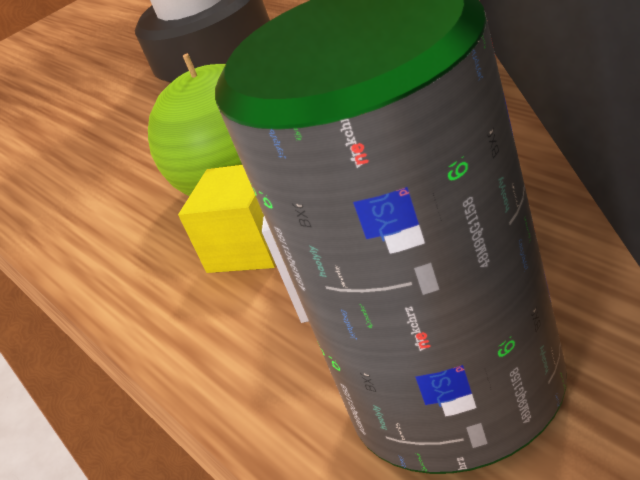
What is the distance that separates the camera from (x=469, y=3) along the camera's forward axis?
21.0 centimetres

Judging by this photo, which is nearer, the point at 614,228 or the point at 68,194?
the point at 614,228

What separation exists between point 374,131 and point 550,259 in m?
0.146

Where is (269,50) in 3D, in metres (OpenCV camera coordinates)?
(-0.012, -0.045, 0.222)

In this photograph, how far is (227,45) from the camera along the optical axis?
0.534 m

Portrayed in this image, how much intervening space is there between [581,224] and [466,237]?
13.0 centimetres

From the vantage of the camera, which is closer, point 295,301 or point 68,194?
point 295,301

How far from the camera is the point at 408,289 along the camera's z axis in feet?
0.715

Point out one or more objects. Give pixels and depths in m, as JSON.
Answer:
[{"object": "can", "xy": [402, 222], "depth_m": 0.207}]

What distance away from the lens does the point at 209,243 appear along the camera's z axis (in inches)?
14.51

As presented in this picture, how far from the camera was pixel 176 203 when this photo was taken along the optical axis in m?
0.436

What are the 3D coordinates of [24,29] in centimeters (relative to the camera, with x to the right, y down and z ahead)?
(-23.8, -17.0, 75.0)

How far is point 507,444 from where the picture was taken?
25.1 cm

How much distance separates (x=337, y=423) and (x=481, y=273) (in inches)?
3.56

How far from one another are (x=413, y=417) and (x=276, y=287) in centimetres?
12.4

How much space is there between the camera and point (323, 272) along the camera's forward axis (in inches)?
8.76

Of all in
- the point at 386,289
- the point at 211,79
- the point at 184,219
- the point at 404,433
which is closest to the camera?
the point at 386,289

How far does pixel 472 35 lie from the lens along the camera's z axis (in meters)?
0.201
